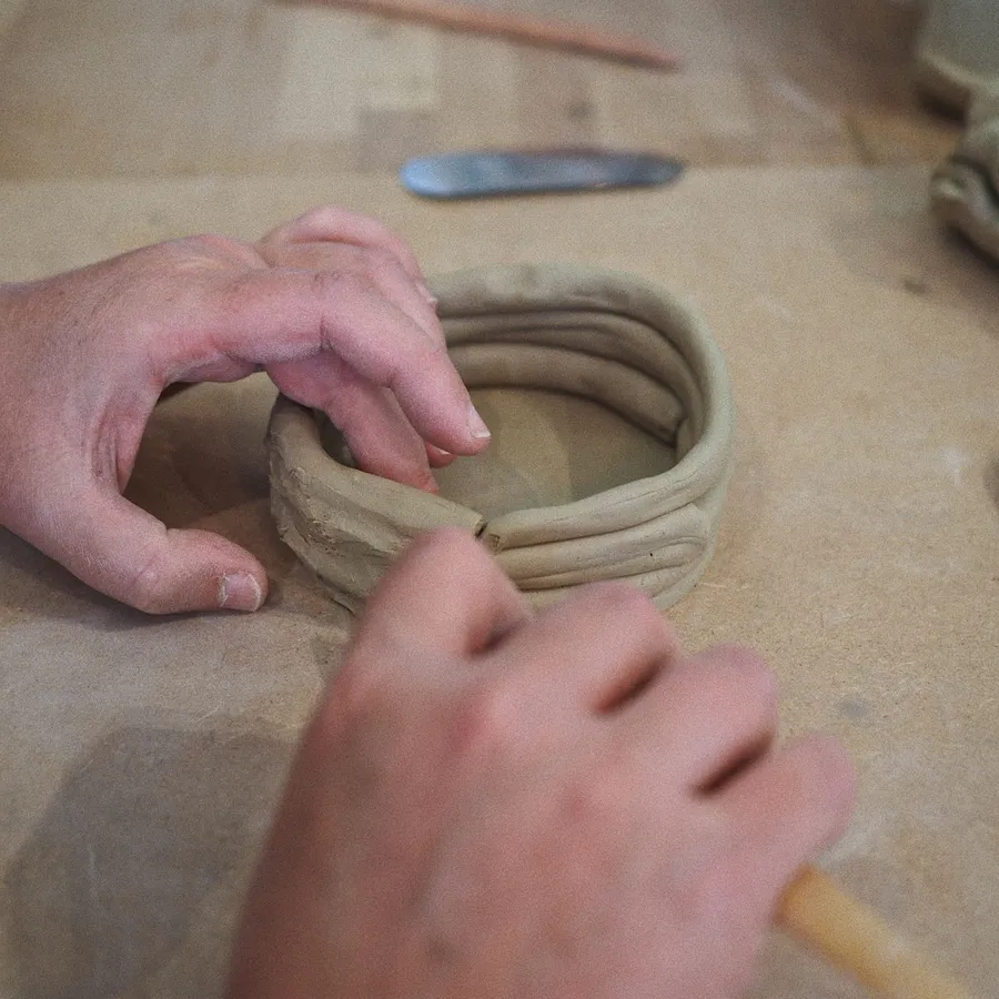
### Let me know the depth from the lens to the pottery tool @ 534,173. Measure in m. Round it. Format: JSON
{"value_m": 0.61}

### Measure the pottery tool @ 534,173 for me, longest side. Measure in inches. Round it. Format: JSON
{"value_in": 4}

